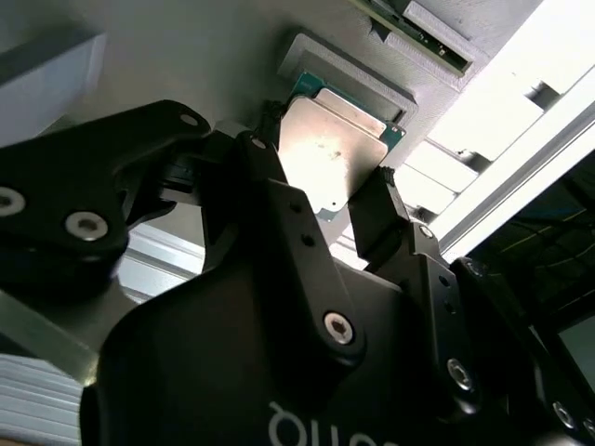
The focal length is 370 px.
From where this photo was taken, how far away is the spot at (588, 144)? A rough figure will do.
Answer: 18 cm
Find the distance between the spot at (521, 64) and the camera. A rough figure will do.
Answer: 16 cm
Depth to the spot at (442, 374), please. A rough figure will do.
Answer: 7 cm
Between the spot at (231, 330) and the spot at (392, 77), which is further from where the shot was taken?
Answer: The spot at (392, 77)
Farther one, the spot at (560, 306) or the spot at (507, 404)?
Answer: The spot at (560, 306)
